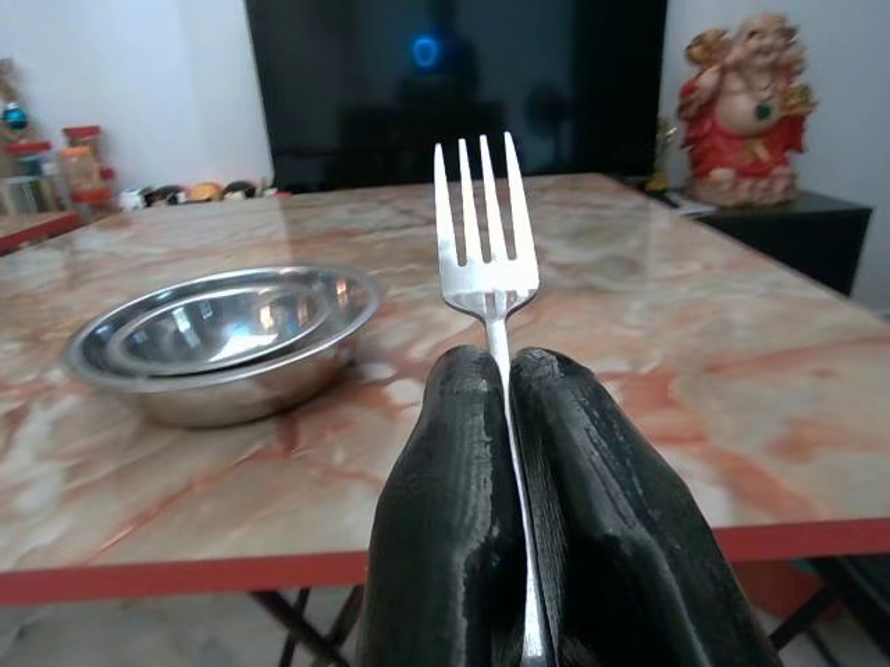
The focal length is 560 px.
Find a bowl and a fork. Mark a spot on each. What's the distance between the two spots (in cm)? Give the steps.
Bowl: at (223, 342), depth ≈ 32.8 cm
Fork: at (490, 281), depth ≈ 12.9 cm
Offset in the image plane ≈ 13.9 cm
Depth offset = 32.8 − 12.9 = 19.9 cm
Straight-line distance = √(offset in the image plane² + depth offset²) = √(13.9² + 19.9²) = 24.3 cm
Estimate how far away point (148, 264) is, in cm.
63.2
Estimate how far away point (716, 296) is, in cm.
41.9
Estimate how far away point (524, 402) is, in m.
0.08
